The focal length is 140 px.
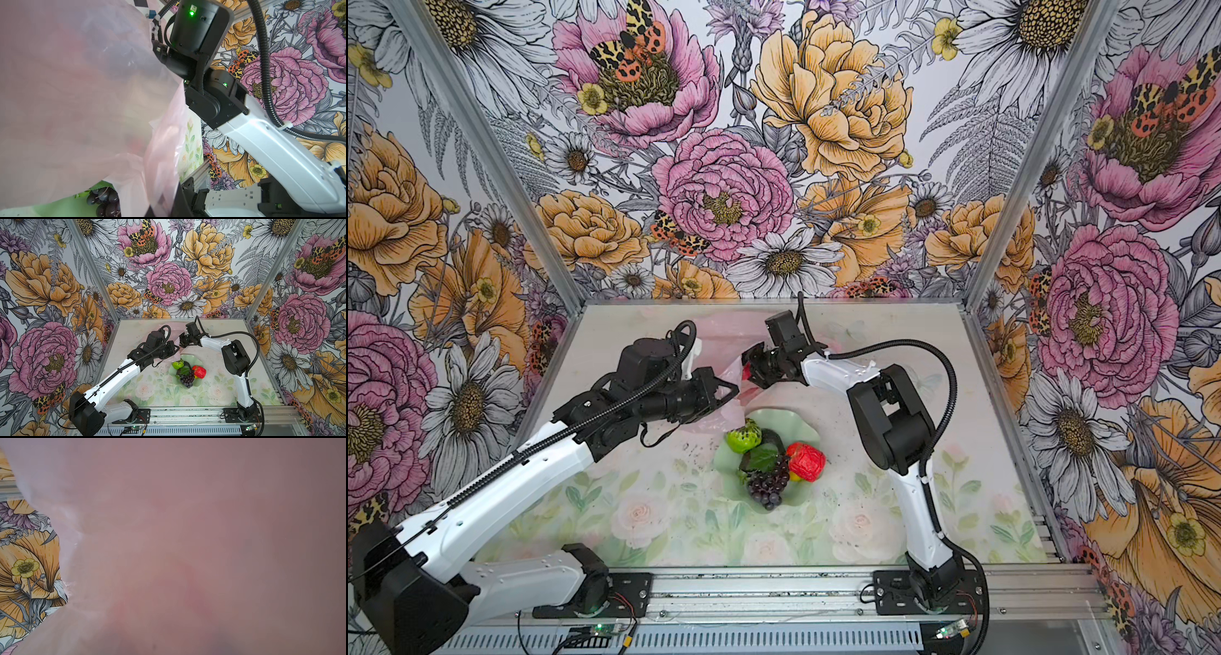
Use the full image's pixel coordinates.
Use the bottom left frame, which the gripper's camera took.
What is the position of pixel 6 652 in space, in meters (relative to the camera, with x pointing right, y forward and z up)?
(-0.499, 0.390, -0.296)

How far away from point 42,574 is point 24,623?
0.148 meters

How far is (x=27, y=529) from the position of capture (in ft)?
1.462

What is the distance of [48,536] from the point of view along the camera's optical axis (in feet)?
1.557

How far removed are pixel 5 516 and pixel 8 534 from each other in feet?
0.176

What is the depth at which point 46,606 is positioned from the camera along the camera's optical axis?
0.452 m

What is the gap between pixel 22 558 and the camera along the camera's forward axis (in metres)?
0.433

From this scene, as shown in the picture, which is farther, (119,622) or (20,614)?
(20,614)

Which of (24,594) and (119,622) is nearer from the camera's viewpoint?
(119,622)

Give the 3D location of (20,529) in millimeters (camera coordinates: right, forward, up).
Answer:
(-491, 437, 51)

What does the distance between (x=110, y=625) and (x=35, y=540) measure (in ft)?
1.824

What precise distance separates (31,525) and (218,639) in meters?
0.631

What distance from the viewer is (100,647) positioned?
0.087 metres

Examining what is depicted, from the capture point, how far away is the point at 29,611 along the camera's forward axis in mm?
427

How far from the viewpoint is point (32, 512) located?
1.499ft

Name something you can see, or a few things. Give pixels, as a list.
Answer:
- plastic bag (210,527)

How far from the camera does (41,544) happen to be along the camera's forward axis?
46.1 centimetres
